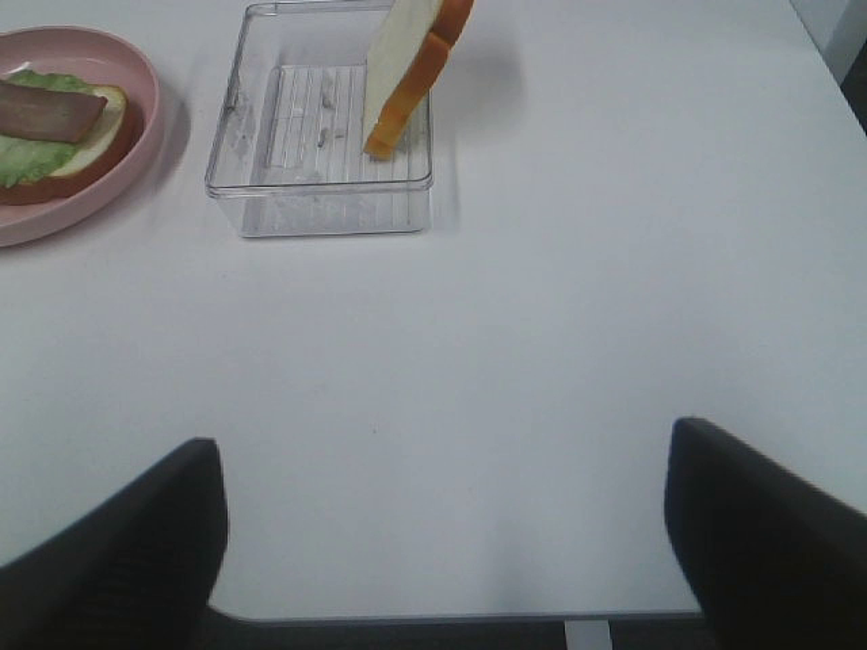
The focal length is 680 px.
[request] What translation, in centimetres, carries the fingertip point onto the bread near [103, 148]? Express it along the camera axes: x right, y down, z forward.
[reply] (-21.6, -13.1, 32.6)
[request] What is the position of the bacon in centimetres, measured from the camera along the axes x right, y down, z forward?
[reply] (-26.3, -12.3, 45.1)
